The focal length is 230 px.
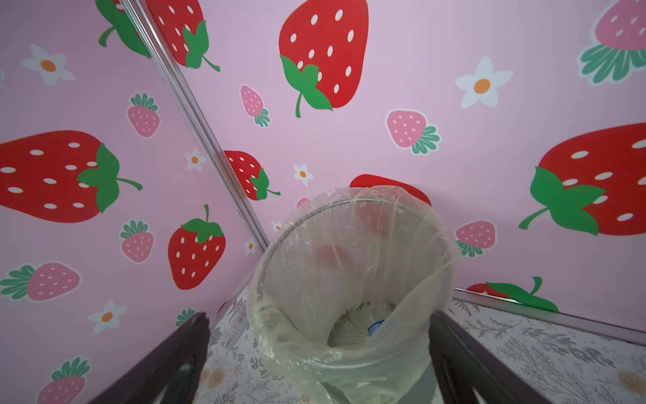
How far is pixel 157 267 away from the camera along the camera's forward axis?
0.58 meters

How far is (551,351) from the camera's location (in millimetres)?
388

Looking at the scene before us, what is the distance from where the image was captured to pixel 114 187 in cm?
50.2

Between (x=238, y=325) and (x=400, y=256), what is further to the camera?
(x=238, y=325)

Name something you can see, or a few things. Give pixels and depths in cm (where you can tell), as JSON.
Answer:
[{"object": "bin", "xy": [349, 206], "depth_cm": 41.8}, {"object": "blue label", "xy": [376, 325]}]

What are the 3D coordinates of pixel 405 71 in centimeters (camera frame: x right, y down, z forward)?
(13.5, -18.2, 35.2)

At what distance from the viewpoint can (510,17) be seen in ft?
0.88

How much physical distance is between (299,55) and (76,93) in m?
0.45

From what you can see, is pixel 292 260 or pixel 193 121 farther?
pixel 193 121

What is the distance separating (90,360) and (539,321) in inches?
35.86

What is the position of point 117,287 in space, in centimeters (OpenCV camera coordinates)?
(-45.6, 19.1, 51.3)

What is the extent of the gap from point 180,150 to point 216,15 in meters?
0.32

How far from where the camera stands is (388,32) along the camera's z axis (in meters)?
0.34

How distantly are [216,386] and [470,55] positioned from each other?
757 millimetres

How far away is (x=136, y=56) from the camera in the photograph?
1.731 ft

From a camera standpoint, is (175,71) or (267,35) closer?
(267,35)

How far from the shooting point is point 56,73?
426 mm

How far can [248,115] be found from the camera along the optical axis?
562mm
